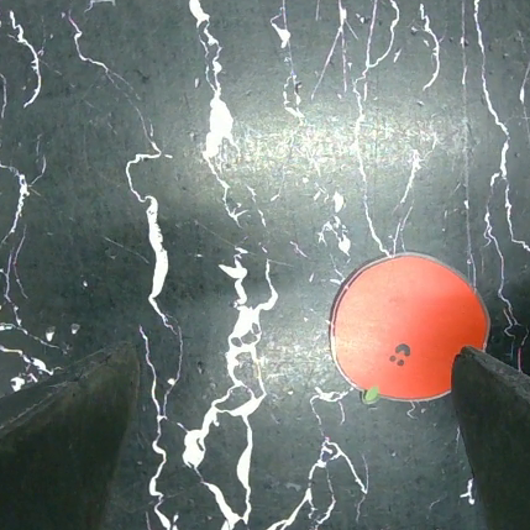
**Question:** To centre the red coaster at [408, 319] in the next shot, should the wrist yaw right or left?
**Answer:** right

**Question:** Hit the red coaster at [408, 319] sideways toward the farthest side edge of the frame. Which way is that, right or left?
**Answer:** left

